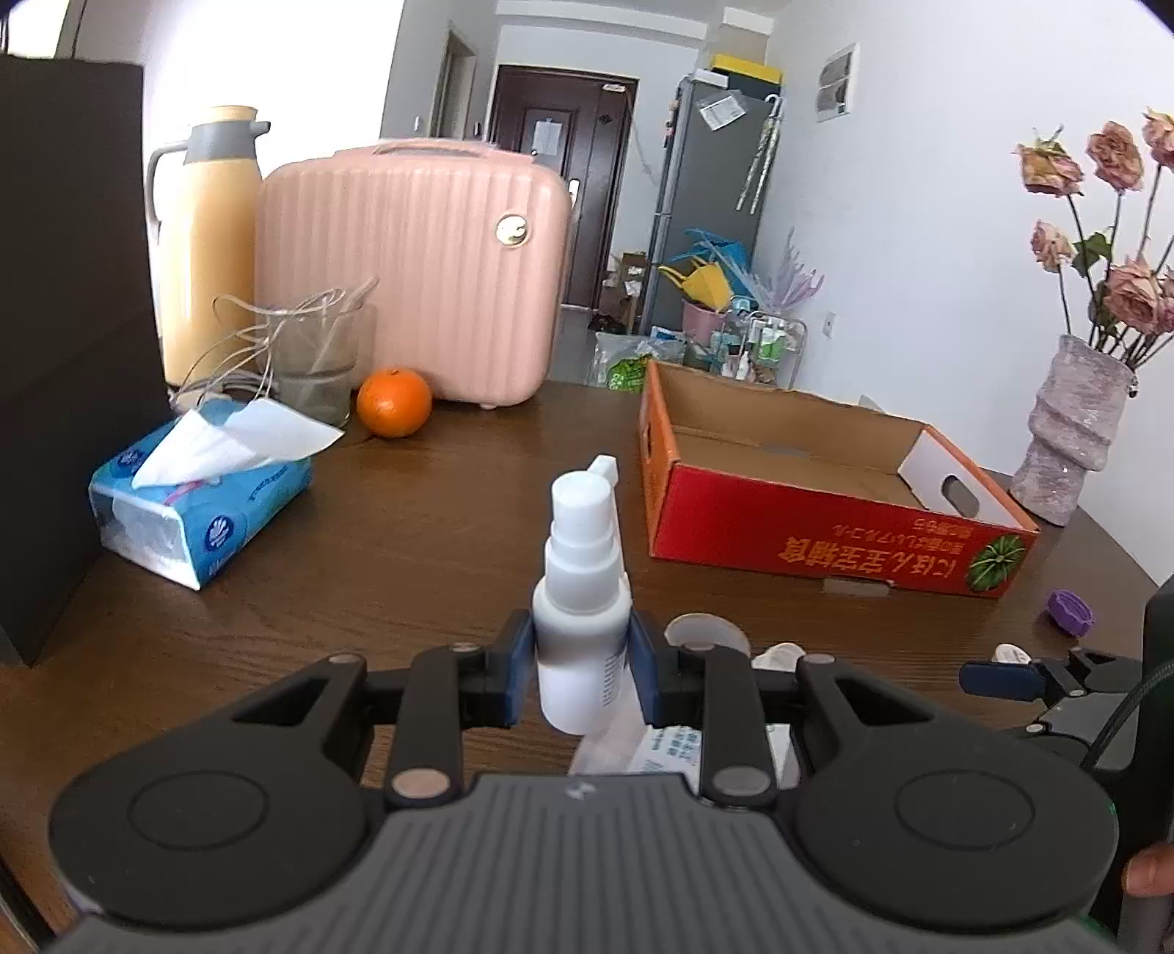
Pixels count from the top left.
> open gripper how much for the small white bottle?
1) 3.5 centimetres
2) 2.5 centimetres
2)
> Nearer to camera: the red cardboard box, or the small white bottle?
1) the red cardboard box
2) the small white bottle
2)
